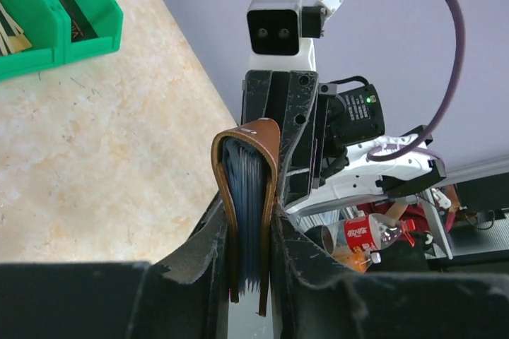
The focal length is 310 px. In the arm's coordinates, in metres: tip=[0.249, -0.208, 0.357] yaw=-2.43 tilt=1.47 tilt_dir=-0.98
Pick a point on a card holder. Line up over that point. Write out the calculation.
Card holder: pixel (266, 141)
Going straight down, the gripper lands at: (7, 289)
Offset right in the picture ≈ -0.028 m (measured in the arm's xy plane; from this camera angle, the point appears right of the landing spot)
Offset up in the picture ≈ 0.009 m
Picture right, in the arm's axes = (cos(yaw), sin(yaw)) = (cos(-2.43), sin(-2.43)) = (-0.757, -0.653)
Picture up, in the arm's axes = (-sin(yaw), cos(yaw)) = (0.653, -0.757)
Move = offset right * picture right + offset up * picture up = -0.028 * (-0.757, -0.653) + 0.009 * (0.653, -0.757) = (0.027, 0.011) m
Goal = tip + move = (0.249, -0.208) + (0.027, 0.011) = (0.276, -0.197) m
Distance to move = sqrt(0.027^2 + 0.011^2) = 0.029 m
Already lined up (within 0.02 m)? 0.029 >= 0.02, so no
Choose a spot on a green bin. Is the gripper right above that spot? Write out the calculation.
Green bin: pixel (32, 52)
Going straight down, the gripper lands at: (7, 289)
Offset right in the picture ≈ -0.087 m (measured in the arm's xy plane; from this camera angle, the point appears right of the landing spot)
Offset up in the picture ≈ 0.272 m
Picture right, in the arm's axes = (cos(yaw), sin(yaw)) = (cos(-2.43), sin(-2.43)) = (-0.757, -0.653)
Picture up, in the arm's axes = (-sin(yaw), cos(yaw)) = (0.653, -0.757)
Move = offset right * picture right + offset up * picture up = -0.087 * (-0.757, -0.653) + 0.272 * (0.653, -0.757) = (0.243, -0.149) m
Goal = tip + move = (0.249, -0.208) + (0.243, -0.149) = (0.492, -0.357) m
Distance to move = sqrt(0.243^2 + (-0.149)^2) = 0.285 m
Lined up (within 0.02 m)? 0.285 >= 0.02, so no
